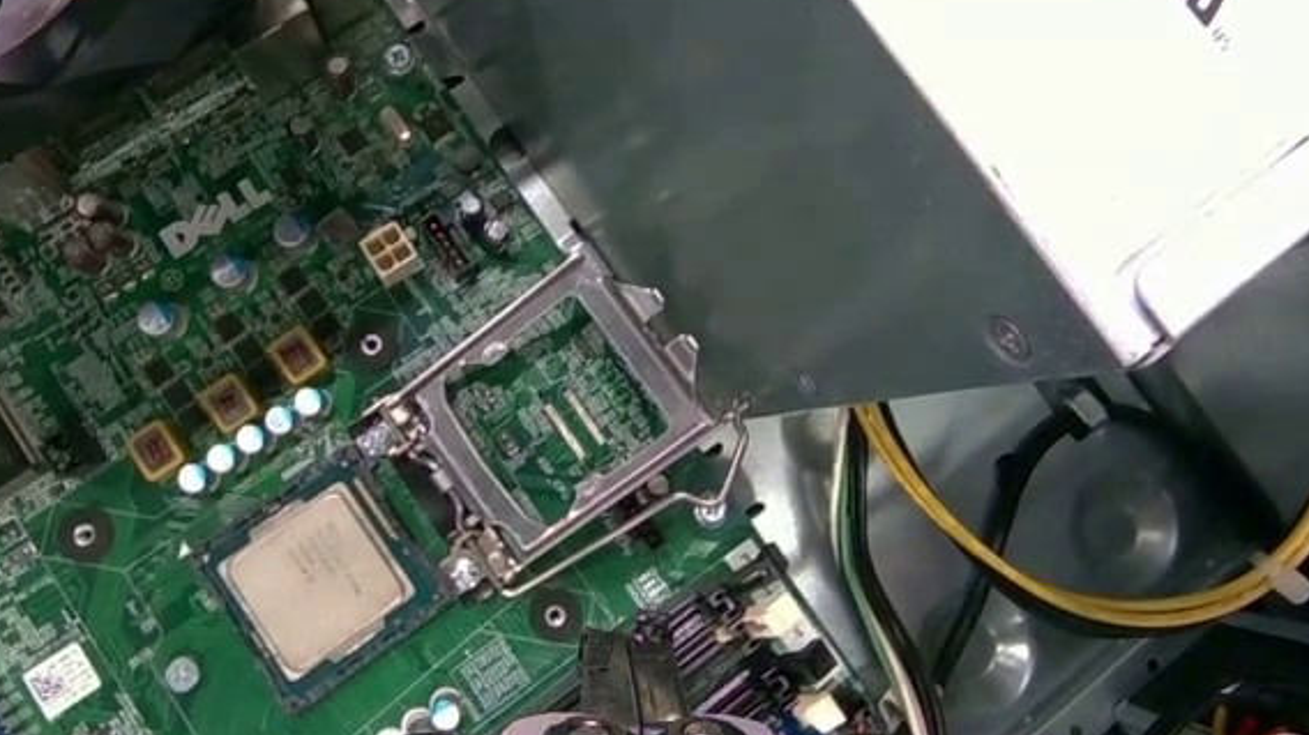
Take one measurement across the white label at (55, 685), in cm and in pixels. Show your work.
Real size ≈ 1.3 cm
Edges: (36, 698), (88, 664)
Size in pixels = √((88 - 36)² + (698 - 664)²) = 62 px
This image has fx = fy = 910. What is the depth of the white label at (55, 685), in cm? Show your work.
Distance from the camera = focal length · real size / size in pixels = 910 · 1.3 / 62 = 19.1 cm
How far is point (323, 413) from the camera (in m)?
0.210
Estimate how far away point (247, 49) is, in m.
0.196
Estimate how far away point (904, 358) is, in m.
0.116
